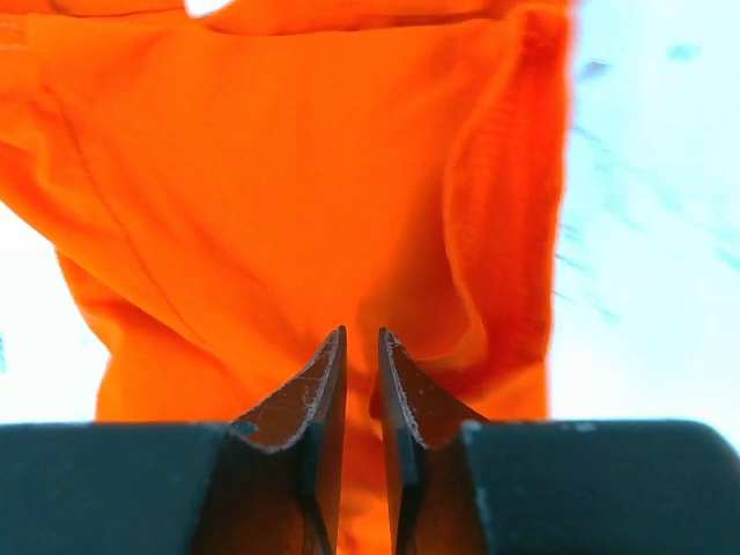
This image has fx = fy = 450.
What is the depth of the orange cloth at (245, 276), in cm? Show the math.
Actual span ≈ 19.1 cm
Edges: (66, 276), (550, 276)
Span in the image = 550 − 66 = 484 px
Depth = focal length × actual span / span in the image = 450 × 19.1 / 484 = 17.8 cm
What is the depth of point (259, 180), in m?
0.17
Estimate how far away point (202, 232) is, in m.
0.17
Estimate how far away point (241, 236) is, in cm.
16.9
